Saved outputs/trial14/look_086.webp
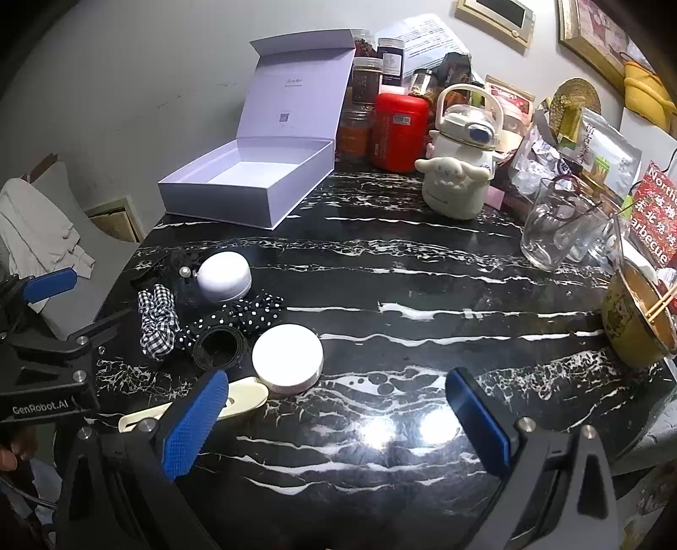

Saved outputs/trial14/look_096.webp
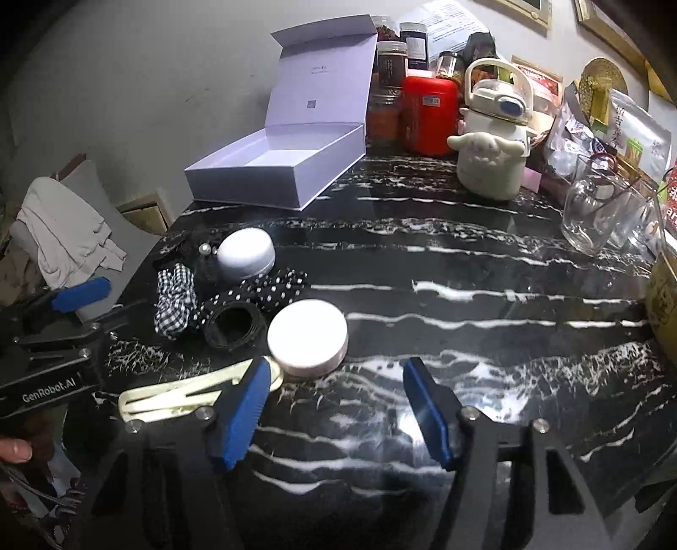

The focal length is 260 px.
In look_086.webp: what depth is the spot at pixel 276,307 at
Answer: It's 8.1 inches away.
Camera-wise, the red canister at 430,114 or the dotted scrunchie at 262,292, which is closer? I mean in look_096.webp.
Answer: It's the dotted scrunchie.
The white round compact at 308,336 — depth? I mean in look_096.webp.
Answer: I'd say 6.1 inches.
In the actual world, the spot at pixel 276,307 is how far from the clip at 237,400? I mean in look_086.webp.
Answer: That's roughly 3.3 inches.
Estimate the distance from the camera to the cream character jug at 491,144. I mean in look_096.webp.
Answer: It's about 8.7 inches away.
